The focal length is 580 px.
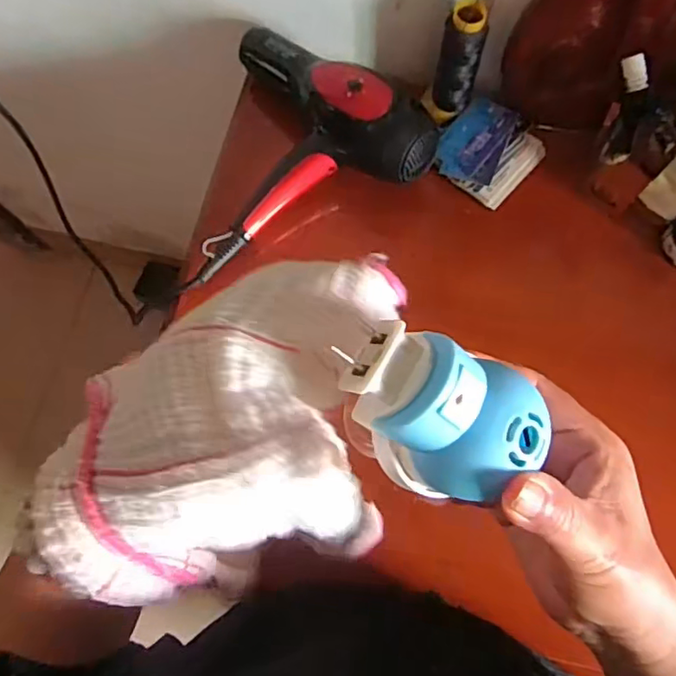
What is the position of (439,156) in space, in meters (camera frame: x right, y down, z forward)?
(0.105, -0.184, 0.601)

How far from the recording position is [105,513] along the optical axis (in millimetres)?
210

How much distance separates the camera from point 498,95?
0.612 m

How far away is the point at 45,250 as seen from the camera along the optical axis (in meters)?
1.593

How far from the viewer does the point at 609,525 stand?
8.40 inches

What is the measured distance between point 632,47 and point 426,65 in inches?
8.22

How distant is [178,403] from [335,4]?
20.67 inches

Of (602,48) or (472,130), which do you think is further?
(472,130)

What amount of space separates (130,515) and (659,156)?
0.508m

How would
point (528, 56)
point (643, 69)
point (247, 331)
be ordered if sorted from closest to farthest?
point (247, 331) < point (643, 69) < point (528, 56)

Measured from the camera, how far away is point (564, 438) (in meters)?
0.236

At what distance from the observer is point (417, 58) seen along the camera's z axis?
633 millimetres

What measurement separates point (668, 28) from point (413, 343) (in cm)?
45.9

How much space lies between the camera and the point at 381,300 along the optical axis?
22.0cm

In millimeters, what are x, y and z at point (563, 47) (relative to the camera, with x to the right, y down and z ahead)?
(209, -267, 544)

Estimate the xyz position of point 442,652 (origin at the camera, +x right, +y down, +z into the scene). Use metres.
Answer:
(0.069, 0.208, 0.365)

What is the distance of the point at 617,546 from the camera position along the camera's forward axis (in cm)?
21.1

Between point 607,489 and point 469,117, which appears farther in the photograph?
point 469,117

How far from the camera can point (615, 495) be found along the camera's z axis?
0.731ft

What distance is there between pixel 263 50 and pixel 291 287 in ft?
1.610

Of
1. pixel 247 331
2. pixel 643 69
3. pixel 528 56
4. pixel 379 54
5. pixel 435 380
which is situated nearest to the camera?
pixel 435 380

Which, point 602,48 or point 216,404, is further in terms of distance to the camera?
point 602,48
